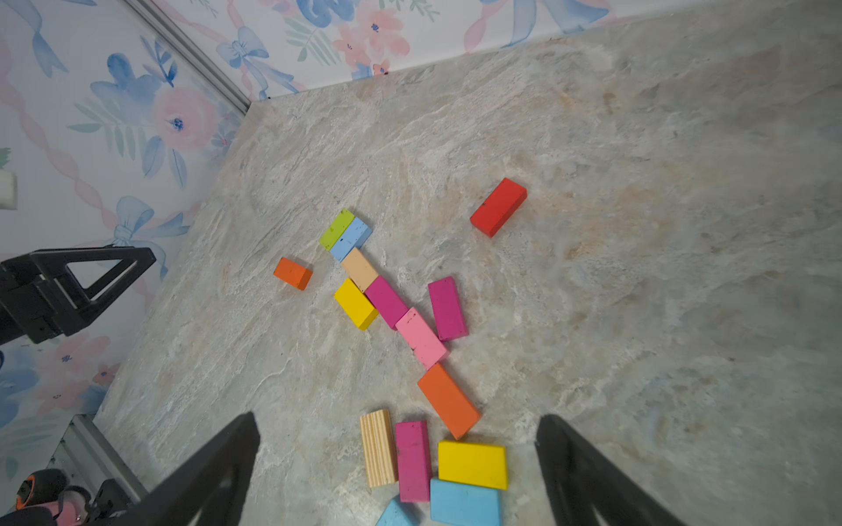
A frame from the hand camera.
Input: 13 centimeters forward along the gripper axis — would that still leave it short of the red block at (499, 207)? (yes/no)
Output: Yes
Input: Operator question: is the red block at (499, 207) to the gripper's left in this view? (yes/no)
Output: No
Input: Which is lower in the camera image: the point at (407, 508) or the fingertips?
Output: The point at (407, 508)
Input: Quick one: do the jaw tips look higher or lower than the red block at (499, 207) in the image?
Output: Lower
